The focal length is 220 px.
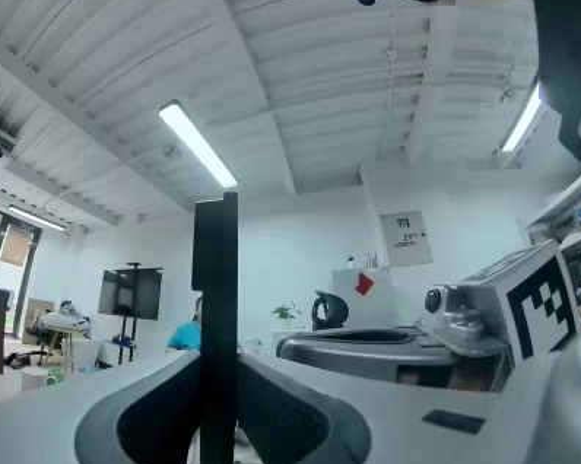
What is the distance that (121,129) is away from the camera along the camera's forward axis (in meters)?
1.736

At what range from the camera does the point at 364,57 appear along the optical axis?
165.3 cm

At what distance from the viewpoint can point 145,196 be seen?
9.070ft

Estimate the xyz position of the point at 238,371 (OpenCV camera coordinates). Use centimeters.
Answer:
(-2.3, 7.1, 9.8)

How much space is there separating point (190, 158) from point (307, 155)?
4.715 feet

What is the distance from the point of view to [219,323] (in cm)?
9.9

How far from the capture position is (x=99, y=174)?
213.3 cm

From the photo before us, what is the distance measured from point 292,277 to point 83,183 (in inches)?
130.22

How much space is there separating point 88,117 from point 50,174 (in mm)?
1441

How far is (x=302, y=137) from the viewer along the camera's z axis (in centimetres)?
245.3

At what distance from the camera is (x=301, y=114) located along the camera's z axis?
215.6cm

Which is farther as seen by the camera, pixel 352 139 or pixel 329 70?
pixel 352 139

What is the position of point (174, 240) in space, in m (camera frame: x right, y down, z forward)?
(-1.941, 0.136, 3.352)

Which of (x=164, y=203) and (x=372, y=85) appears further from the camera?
(x=164, y=203)

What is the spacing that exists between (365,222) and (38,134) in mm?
4366

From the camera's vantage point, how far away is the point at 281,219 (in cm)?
329.3

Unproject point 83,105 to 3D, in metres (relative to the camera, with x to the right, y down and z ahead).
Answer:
(-1.916, -1.306, 1.350)

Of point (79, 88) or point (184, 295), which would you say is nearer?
point (79, 88)

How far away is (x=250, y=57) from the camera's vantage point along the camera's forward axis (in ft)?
4.681

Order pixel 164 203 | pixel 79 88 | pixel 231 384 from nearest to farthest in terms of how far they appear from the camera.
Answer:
1. pixel 231 384
2. pixel 79 88
3. pixel 164 203

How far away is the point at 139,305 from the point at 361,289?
3318 millimetres

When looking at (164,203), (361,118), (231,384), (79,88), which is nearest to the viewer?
(231,384)

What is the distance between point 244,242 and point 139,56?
2.636 meters
